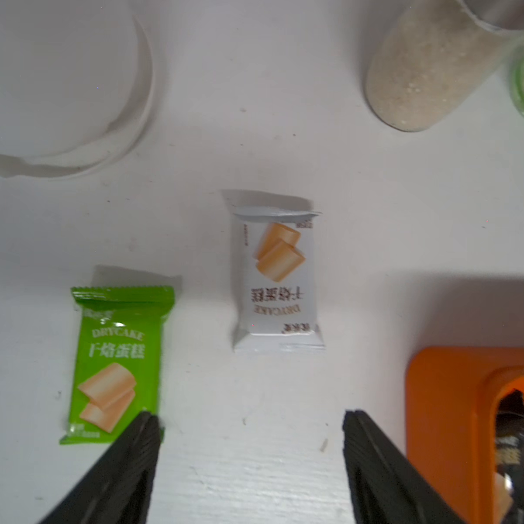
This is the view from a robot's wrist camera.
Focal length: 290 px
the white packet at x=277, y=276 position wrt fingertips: right 1.4cm / up 0.0cm / forward 8.7cm
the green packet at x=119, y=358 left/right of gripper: left
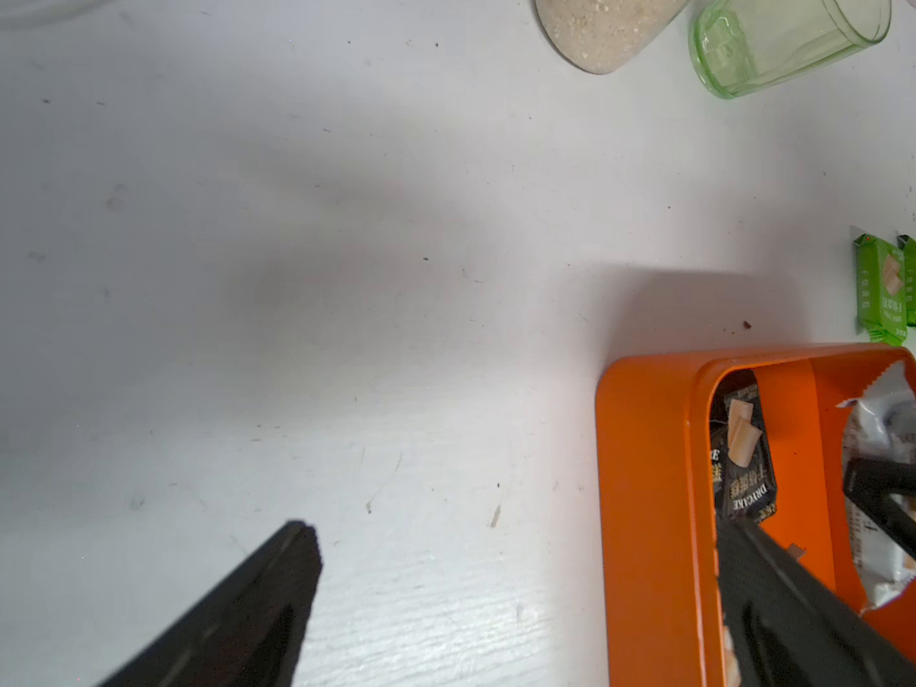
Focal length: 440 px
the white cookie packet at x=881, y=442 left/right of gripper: right
